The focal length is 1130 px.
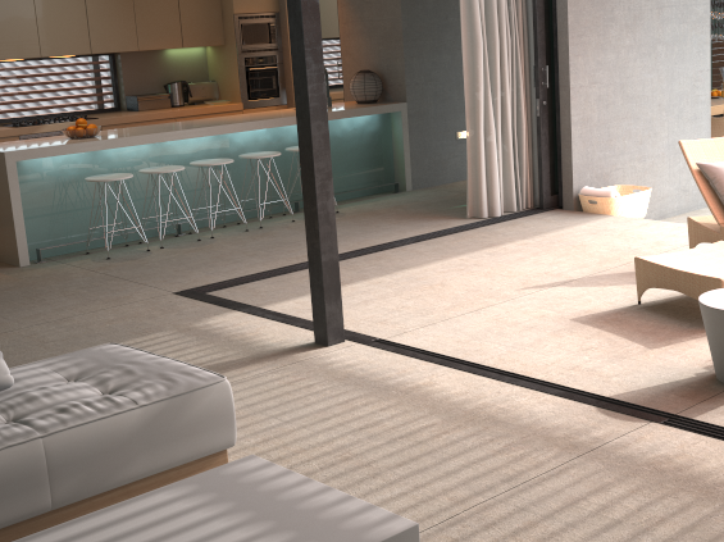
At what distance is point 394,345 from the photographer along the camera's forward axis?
6273 mm

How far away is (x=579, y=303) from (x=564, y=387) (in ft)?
5.35

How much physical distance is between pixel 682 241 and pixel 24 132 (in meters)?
6.33

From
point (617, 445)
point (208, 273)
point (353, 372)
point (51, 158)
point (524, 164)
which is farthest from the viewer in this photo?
point (524, 164)

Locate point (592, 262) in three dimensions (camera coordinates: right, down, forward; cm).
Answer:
(165, -6, 799)

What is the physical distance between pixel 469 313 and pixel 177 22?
664 centimetres

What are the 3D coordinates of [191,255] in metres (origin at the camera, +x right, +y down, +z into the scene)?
(-1.33, -0.12, 9.11)

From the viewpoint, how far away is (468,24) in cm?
951

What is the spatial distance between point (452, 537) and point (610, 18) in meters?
7.11

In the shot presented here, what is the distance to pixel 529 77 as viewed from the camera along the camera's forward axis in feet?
32.7

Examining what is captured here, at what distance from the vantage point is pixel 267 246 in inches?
364

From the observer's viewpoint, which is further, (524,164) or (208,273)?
(524,164)

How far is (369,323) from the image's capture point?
682 centimetres

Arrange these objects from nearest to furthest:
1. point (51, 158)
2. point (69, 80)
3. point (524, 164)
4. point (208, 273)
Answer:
point (208, 273)
point (51, 158)
point (524, 164)
point (69, 80)

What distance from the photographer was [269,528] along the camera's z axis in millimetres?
3571

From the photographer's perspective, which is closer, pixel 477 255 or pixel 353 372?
pixel 353 372

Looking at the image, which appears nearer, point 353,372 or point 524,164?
point 353,372

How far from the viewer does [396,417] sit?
516 cm

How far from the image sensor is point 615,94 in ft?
33.4

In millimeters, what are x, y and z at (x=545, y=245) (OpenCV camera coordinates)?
(1415, -198, 8656)

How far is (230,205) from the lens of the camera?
10.5m

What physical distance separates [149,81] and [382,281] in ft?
18.8

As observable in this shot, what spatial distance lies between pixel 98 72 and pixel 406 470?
8.85 metres
